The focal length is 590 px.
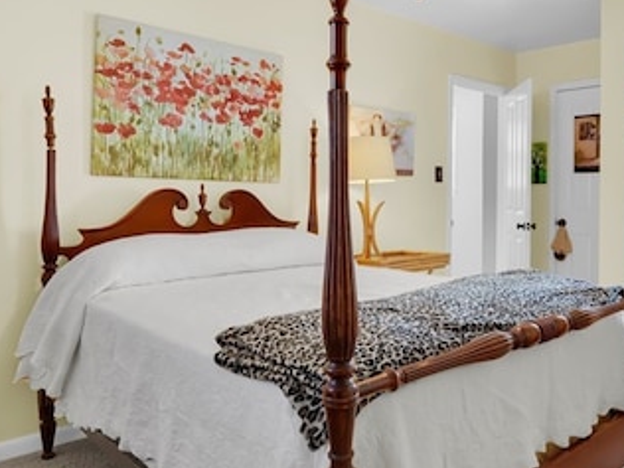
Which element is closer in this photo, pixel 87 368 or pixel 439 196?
pixel 87 368

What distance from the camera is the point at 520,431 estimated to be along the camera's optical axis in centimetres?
158

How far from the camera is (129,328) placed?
83.2 inches

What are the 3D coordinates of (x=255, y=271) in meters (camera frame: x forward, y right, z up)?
(2.96, -0.25, -0.17)

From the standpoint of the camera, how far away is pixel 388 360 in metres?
1.33

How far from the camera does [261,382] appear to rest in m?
1.44

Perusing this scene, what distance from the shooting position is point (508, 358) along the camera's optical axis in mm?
1592

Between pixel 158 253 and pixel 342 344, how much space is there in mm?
1755

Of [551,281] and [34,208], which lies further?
[34,208]

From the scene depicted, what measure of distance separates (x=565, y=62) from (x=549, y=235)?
158 centimetres

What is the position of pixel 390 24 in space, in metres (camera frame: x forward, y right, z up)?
(4.17, 0.58, 1.52)

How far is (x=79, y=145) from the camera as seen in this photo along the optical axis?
3048mm

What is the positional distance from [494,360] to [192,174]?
7.33 feet

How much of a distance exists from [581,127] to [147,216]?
3710mm

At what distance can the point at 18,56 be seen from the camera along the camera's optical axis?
112 inches

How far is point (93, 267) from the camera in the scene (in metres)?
2.62

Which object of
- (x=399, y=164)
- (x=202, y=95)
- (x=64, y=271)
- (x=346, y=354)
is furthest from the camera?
(x=399, y=164)

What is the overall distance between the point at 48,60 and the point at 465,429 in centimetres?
250

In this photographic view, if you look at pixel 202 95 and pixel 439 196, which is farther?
pixel 439 196

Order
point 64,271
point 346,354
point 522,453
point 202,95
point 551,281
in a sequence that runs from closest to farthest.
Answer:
point 346,354 → point 522,453 → point 551,281 → point 64,271 → point 202,95

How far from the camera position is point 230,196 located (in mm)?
3441

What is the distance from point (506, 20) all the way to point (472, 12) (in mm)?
346

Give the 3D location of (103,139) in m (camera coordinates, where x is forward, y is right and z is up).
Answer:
(3.09, -0.98, 0.47)
